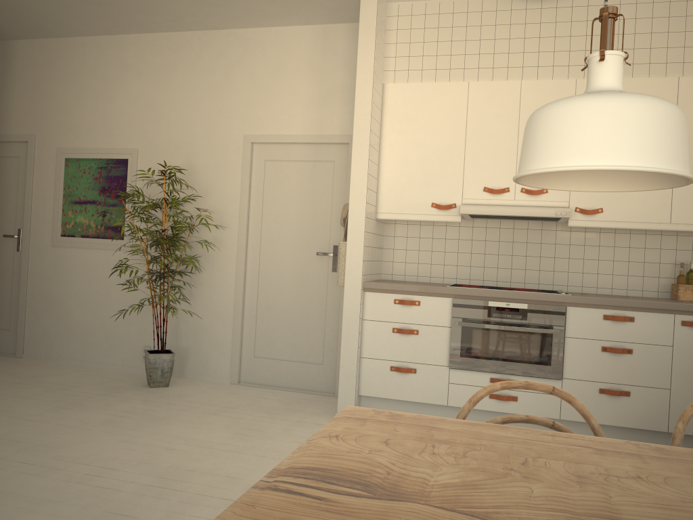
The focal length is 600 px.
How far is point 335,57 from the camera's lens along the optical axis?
4.69 meters

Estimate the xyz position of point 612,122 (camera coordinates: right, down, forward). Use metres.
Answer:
(0.32, -0.16, 0.73)

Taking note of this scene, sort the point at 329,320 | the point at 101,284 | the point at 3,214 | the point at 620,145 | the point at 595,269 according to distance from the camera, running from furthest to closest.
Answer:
the point at 3,214, the point at 101,284, the point at 329,320, the point at 595,269, the point at 620,145

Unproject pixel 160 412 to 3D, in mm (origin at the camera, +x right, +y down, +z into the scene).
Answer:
(-1225, 1031, 3958)

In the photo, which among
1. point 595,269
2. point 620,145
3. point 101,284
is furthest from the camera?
point 101,284

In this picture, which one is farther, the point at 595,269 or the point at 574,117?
the point at 595,269

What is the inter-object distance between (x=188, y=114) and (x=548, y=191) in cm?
296

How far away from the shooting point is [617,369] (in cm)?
360

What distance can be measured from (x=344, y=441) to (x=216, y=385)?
3.90m

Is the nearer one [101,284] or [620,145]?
[620,145]

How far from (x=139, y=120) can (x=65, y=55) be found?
99cm

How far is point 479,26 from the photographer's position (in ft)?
13.4

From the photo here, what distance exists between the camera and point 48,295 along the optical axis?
5.37 m

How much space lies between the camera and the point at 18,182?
5515 millimetres

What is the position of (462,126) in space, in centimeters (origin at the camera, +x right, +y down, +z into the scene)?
(79, -88, 409)

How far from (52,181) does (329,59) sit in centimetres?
274

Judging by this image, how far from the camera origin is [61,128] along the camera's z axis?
5359mm

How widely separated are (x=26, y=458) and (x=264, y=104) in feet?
9.98

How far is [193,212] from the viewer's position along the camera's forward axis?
16.4 feet

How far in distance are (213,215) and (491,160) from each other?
2.29m

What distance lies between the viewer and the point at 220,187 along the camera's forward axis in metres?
4.94

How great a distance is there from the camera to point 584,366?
12.0 feet

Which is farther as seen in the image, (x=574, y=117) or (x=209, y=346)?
(x=209, y=346)
